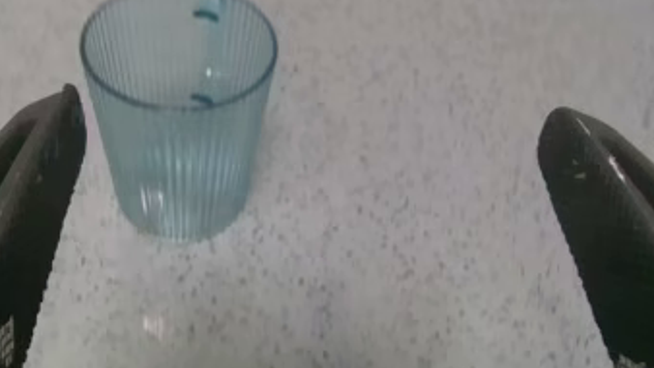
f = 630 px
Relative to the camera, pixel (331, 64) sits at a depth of 17 in.
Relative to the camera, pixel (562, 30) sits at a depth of 19 in.
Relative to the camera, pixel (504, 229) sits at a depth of 14 in.
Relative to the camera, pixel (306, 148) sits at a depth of 15 in.
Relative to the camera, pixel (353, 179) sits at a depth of 15 in.
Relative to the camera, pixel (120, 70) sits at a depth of 11 in.
